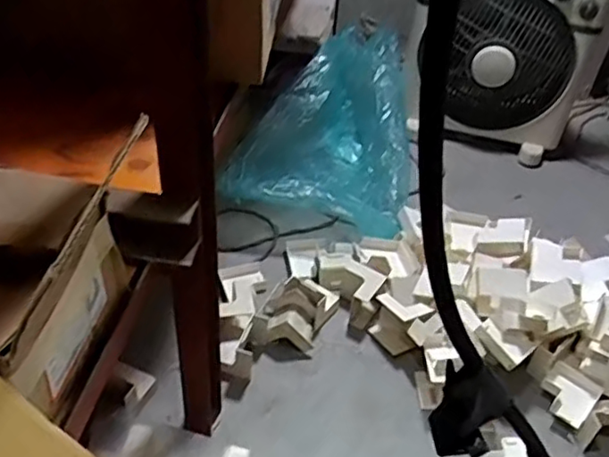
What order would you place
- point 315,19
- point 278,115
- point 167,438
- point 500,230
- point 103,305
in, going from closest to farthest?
point 103,305
point 167,438
point 500,230
point 278,115
point 315,19

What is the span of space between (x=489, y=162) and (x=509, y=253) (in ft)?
1.33

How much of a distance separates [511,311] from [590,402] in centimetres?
16.8

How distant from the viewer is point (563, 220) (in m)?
1.35

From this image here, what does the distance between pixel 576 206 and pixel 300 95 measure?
23.91 inches

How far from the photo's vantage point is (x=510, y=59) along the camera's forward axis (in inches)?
45.62

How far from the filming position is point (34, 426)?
31.4cm

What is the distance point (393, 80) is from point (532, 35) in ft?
0.88

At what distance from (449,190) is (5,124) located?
0.93 metres

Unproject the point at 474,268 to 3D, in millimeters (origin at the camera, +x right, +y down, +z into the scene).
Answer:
(249, 58, 939)

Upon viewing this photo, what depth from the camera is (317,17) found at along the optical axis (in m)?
1.27

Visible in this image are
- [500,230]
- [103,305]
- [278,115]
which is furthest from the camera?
[278,115]

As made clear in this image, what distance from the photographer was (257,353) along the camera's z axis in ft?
2.96

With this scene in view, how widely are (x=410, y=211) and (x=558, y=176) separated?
41.6 cm

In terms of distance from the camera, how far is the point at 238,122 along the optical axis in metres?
1.07

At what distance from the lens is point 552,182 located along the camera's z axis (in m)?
1.30

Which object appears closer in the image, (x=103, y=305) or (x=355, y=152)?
(x=103, y=305)

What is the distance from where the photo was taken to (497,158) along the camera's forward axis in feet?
4.30

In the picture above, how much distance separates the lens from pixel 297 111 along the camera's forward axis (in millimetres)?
1187

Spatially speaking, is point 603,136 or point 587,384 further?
point 603,136

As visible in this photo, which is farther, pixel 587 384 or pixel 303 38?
pixel 303 38

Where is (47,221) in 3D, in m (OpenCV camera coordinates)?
(-0.169, -0.004, 0.422)

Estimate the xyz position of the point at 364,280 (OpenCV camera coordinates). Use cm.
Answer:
(8.9, 7.7, 94.3)
